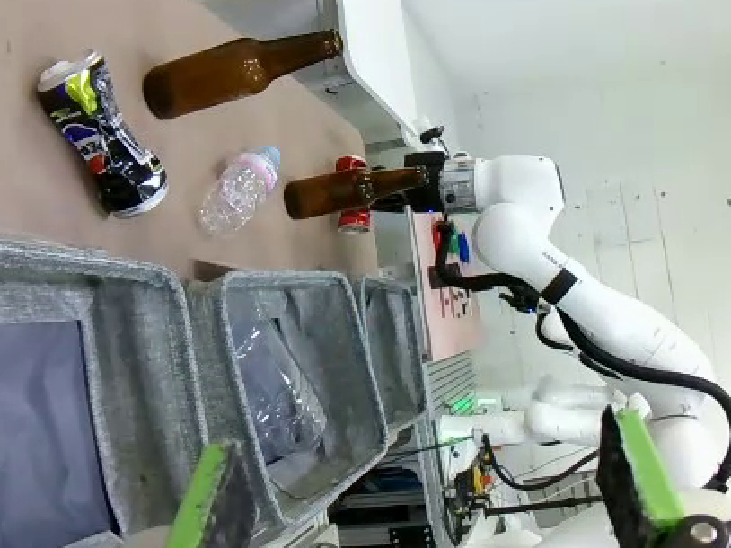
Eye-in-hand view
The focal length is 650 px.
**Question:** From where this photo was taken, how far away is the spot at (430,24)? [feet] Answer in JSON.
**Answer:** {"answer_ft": 8.6}

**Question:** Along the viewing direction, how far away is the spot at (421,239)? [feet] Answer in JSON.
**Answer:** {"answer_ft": 7.0}

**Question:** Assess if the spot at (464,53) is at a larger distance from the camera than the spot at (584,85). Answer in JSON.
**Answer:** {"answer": false}

